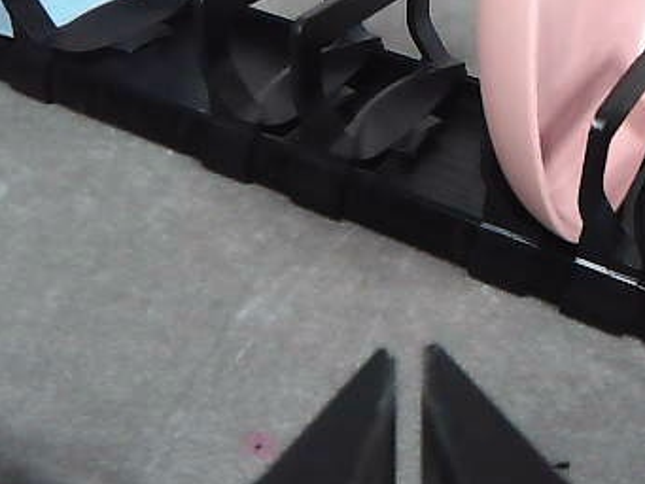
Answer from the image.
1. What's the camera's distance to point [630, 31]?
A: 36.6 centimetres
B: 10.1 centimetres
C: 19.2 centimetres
A
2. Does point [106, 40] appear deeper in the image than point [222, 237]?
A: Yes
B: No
A
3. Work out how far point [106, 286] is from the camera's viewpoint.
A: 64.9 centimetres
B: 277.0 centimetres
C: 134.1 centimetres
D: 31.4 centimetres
D
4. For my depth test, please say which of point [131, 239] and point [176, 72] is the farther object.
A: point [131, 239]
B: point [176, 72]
B
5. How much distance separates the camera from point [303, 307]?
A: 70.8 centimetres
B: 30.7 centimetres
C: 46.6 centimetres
B
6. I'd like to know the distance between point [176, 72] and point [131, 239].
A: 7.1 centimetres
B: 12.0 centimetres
B
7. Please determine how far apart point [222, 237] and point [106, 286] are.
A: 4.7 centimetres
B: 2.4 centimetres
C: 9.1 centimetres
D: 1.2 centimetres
A
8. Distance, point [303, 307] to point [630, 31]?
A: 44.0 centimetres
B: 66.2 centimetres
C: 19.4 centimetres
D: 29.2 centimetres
C
